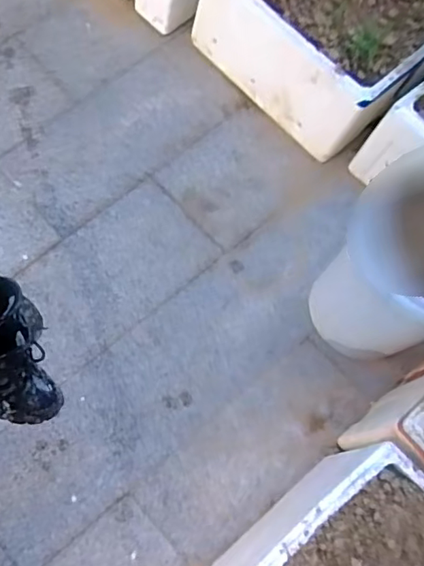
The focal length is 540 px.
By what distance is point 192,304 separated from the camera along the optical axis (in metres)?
1.422

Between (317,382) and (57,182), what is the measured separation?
86.1cm

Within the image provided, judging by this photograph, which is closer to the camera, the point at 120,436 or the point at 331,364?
the point at 120,436

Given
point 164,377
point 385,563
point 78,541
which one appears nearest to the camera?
point 385,563

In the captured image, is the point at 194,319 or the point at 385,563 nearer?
the point at 385,563

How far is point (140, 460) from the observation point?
1.225 meters

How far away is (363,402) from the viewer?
4.728 ft

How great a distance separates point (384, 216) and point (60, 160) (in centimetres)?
81.6

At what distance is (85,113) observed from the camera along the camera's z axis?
1.571 meters

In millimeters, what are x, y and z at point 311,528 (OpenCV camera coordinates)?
(174, 463, 999)

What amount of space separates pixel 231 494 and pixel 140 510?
0.720 feet

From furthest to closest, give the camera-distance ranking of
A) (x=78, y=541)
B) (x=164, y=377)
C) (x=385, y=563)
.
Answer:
(x=164, y=377) → (x=78, y=541) → (x=385, y=563)

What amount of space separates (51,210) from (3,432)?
23.78 inches

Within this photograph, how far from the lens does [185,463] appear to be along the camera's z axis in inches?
49.33

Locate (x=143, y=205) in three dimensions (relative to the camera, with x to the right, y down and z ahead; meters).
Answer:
(-0.203, -0.192, 1.497)

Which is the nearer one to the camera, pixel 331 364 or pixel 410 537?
pixel 410 537

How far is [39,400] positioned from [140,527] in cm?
62.7

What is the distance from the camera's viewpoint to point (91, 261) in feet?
4.600

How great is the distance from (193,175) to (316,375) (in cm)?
62.3

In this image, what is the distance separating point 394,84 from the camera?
1.550 meters

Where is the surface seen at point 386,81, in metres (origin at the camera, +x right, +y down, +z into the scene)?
(0.384, -0.457, 1.532)

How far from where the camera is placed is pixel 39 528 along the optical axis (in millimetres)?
1114

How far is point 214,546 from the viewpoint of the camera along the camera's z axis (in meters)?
1.193
